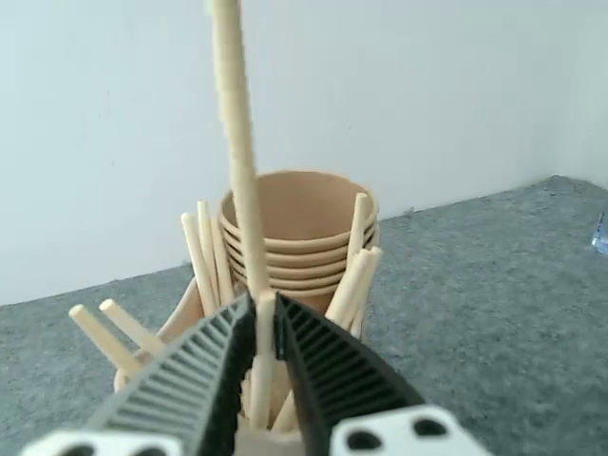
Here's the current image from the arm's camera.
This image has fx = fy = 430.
Camera distance of the point at (109, 421)? approximately 0.079 m
What distance separates the point at (310, 85) from the camera? approximately 0.483 m
Quick one: depth of the point at (319, 45)? approximately 0.463 m
Tell me the distance from the camera to the point at (340, 335). approximately 0.104 m
distance camera the point at (30, 73) approximately 0.385 m
